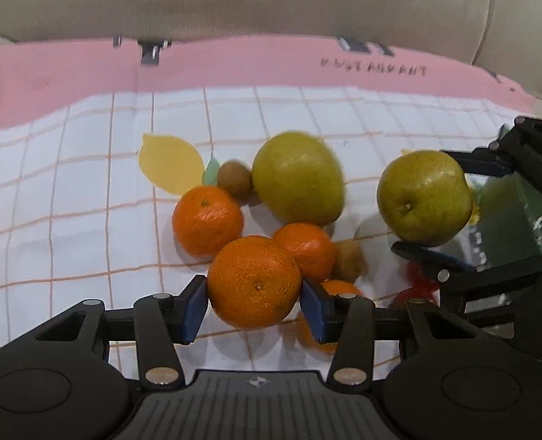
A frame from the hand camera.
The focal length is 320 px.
Query: Find the depth of the spot at pixel (x=55, y=77).
1) 0.260 metres
2) 0.125 metres
Result: 1
Query: Compare the spot at pixel (x=48, y=172) with the spot at pixel (x=187, y=220): which one is closer to the camera?
1) the spot at pixel (x=187, y=220)
2) the spot at pixel (x=48, y=172)
Result: 1
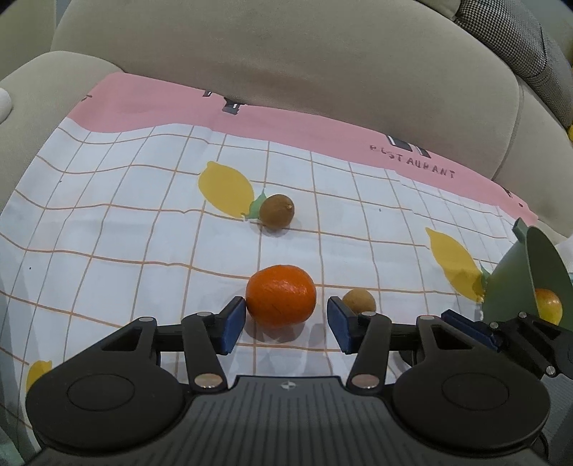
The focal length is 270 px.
Query: Find the depth of the spot at pixel (x=190, y=54).
1) 0.313 metres
2) 0.579 metres
Result: 1
Query: Compare the spot at pixel (x=351, y=288) with the spot at pixel (x=241, y=355): which one is closer to the camera?
1) the spot at pixel (x=241, y=355)
2) the spot at pixel (x=351, y=288)
Result: 1
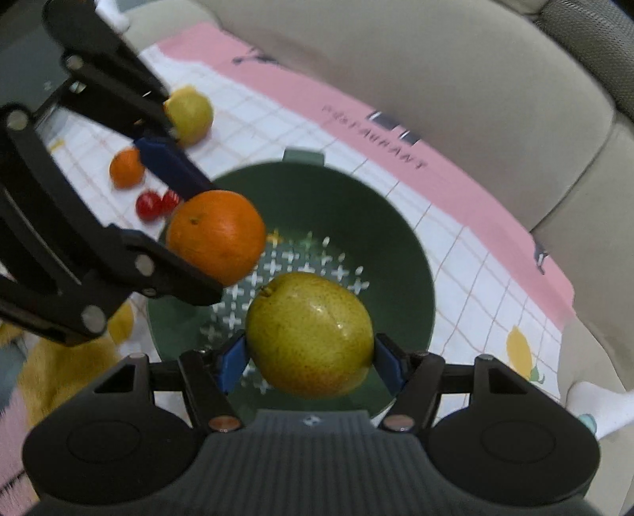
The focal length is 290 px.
Query: Find the depth of the spot at pixel (x=216, y=108).
1) 1.507 metres
2) 0.930 metres
3) 0.573 metres
4) 0.354 metres
Result: 4
Query: Compare the spot at pixel (x=306, y=342) with the spot at pixel (x=129, y=372): which one is closer to the camera?
1) the spot at pixel (x=306, y=342)
2) the spot at pixel (x=129, y=372)
Result: 2
